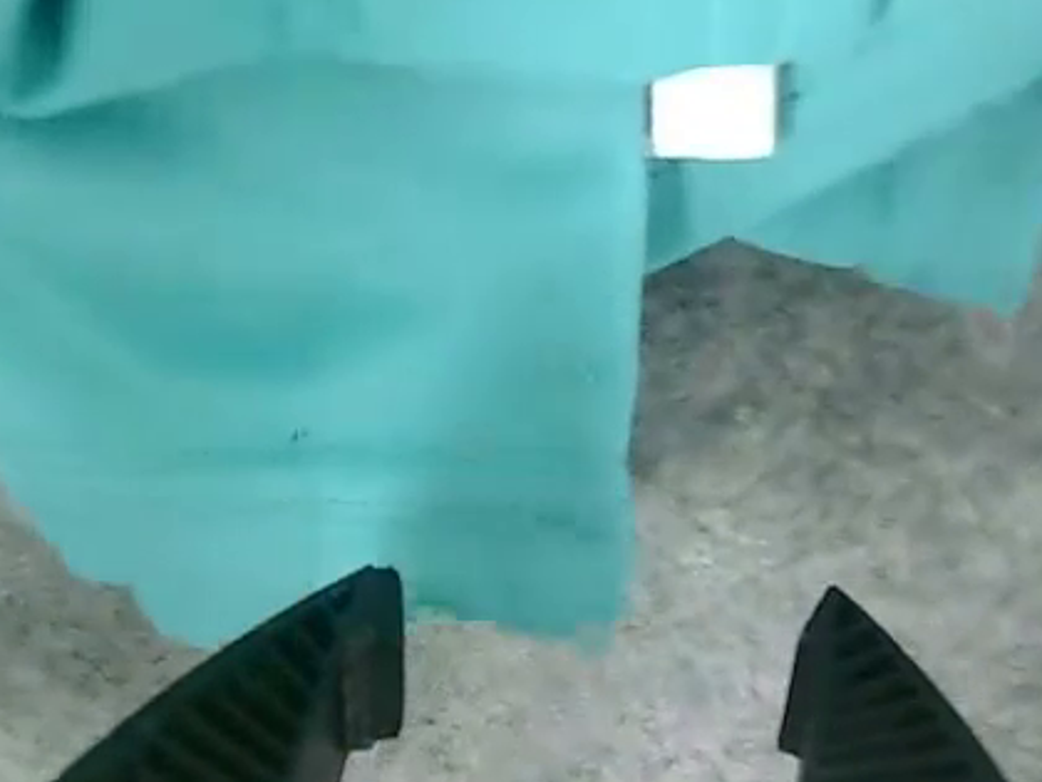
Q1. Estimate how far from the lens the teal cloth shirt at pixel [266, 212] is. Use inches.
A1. Approximately 5.0 inches.

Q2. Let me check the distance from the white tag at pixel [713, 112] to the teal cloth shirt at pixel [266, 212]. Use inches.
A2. Around 2.0 inches.

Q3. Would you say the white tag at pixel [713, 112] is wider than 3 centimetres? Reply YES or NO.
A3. NO

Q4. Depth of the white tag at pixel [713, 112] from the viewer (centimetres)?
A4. The depth is 12.3 centimetres.

